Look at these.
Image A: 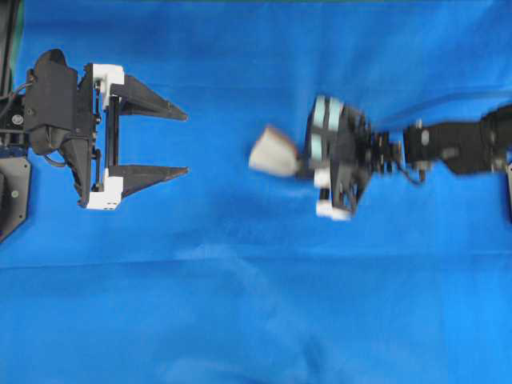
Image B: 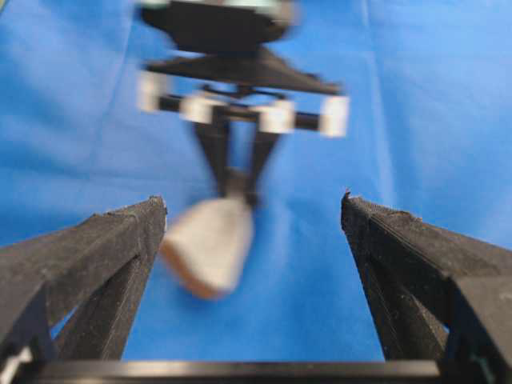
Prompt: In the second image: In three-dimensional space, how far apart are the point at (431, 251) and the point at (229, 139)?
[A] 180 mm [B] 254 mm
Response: B

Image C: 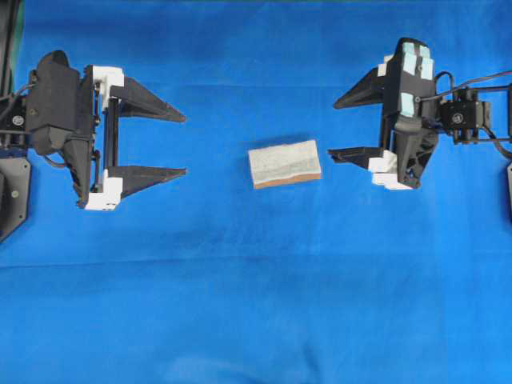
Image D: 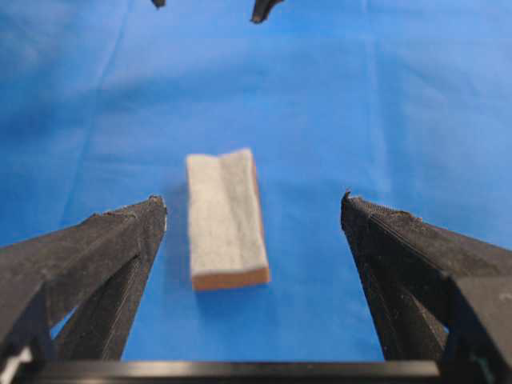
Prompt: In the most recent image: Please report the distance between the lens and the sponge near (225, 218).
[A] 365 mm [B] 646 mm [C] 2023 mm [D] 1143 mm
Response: A

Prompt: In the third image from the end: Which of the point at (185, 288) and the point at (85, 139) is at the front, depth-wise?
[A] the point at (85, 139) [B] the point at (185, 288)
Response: B

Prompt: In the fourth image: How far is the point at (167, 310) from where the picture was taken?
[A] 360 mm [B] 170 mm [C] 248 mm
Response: A

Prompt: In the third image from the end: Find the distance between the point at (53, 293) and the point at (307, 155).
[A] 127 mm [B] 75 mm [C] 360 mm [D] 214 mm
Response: C

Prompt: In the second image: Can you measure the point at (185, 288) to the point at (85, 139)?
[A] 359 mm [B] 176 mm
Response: B

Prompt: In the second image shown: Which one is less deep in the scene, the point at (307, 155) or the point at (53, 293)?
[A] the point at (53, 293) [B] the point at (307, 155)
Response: A

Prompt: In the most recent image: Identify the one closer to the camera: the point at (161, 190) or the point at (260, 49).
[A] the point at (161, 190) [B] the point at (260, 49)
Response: A

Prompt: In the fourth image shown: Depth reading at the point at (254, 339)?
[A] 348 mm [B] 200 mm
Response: A

